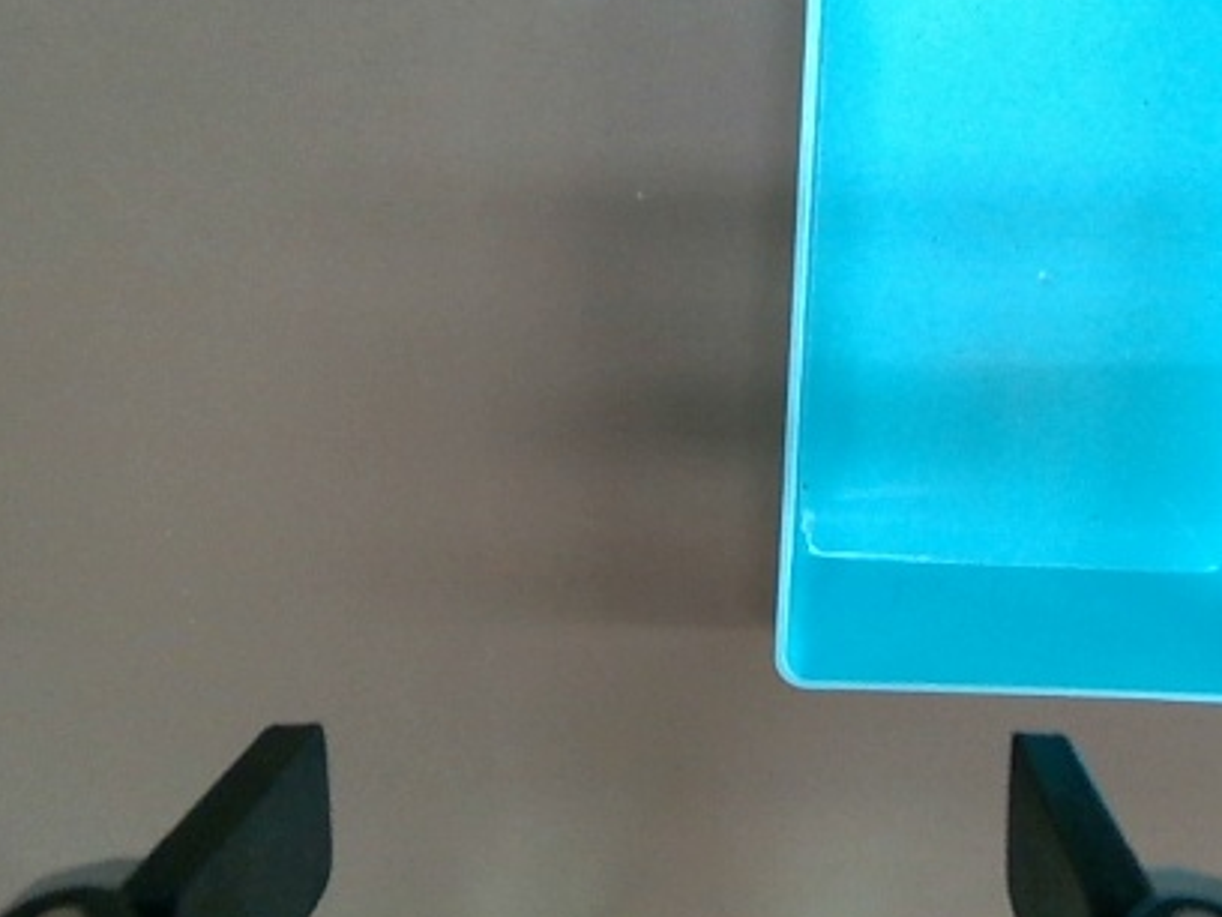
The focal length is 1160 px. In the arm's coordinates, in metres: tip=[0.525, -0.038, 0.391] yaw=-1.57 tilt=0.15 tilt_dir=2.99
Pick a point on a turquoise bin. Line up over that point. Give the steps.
Turquoise bin: at (1124, 154)
Where the gripper would land: (743, 246)
Offset right in the image ≈ 0.174 m
Offset up in the image ≈ 0.042 m
Image right, in the arm's axes = (cos(yaw), sin(yaw)) = (cos(-1.57), sin(-1.57)) = (0.001, -1.000)
Image up, in the arm's axes = (-sin(yaw), cos(yaw)) = (1.000, 0.001)
Move = offset right · image right + offset up · image up = 0.174 · (0.001, -1.000) + 0.042 · (1.000, 0.001) = (0.042, -0.174) m
Target = tip + move = (0.525, -0.038) + (0.042, -0.174) = (0.567, -0.212) m
Distance to move = √(0.042² + (-0.174)²) = 0.179 m
Already lined up (within 0.02 m)? 0.179 ≥ 0.02, so no
